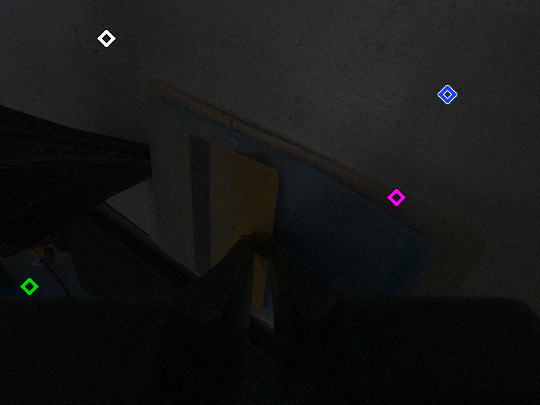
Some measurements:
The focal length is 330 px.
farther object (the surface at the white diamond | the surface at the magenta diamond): the surface at the white diamond
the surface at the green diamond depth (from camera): 59.4cm
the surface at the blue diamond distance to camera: 9.0cm
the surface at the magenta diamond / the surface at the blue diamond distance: 3.6cm
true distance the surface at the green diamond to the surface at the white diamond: 59.8cm
